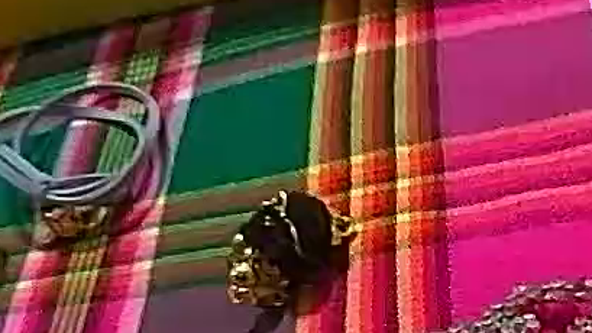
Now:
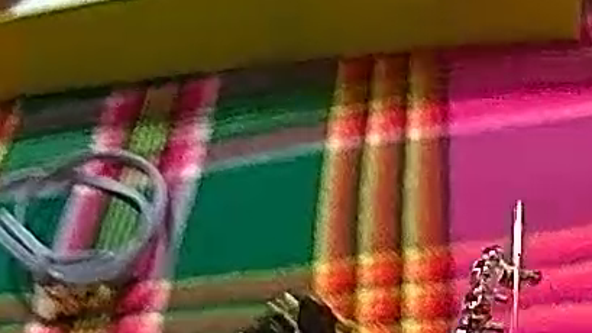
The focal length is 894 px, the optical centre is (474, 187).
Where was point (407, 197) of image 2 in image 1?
[396, 99]
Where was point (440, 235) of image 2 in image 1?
[430, 131]
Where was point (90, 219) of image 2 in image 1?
[86, 147]
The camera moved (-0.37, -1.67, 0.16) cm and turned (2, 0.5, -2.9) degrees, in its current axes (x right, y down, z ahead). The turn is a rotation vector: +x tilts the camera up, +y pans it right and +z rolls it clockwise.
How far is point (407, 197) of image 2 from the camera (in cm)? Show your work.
Same point in image 1: (396, 99)
Lens distortion: small
Without the rotation = (396, 99) rotated by (-2, -0.5, 2.9) degrees = (392, 126)
Shift in y = 126 - 197 = -71 px
Pixels from centre = 126 - 187 = -61 px
Depth = (focal length * move down - pixels from centre * move ahead) / shift = (894 * (-1.67) - (-61) * 0.16) / (-71) = (-1492.98 - (-9.76)) / (-71) = -1483.22 / (-71) = 20.9 cm
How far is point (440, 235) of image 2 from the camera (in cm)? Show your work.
Same point in image 1: (430, 131)
Lens distortion: small
Without the rotation = (430, 131) rotated by (-2, -0.5, 2.9) degrees = (424, 160)
Shift in y = 160 - 235 = -75 px
Pixels from centre = 160 - 187 = -27 px
Depth = (focal length * move down - pixels from centre * move ahead) / shift = (894 * (-1.67) - (-27) * 0.16) / (-75) = (-1492.98 - (-4.32)) / (-75) = -1488.66 / (-75) = 19.8 cm
